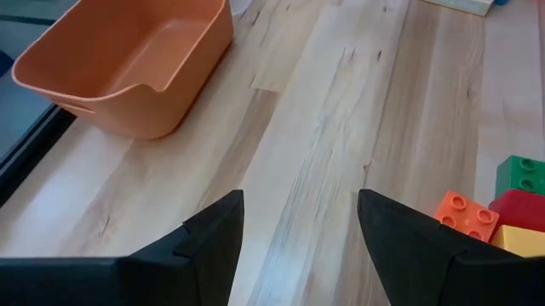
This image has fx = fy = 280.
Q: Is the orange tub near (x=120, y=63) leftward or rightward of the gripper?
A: left
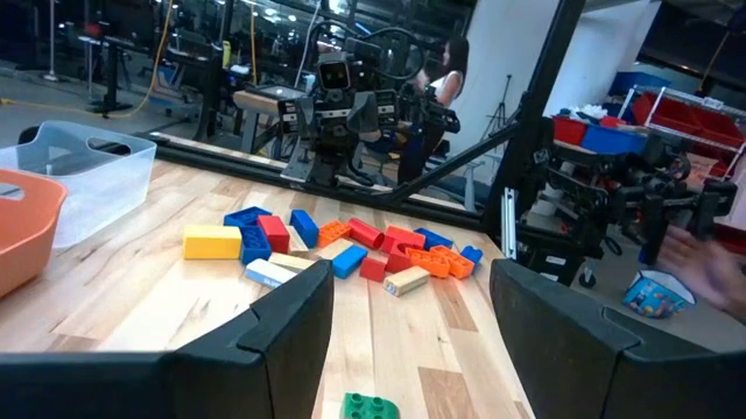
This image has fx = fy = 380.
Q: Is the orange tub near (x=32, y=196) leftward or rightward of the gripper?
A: left
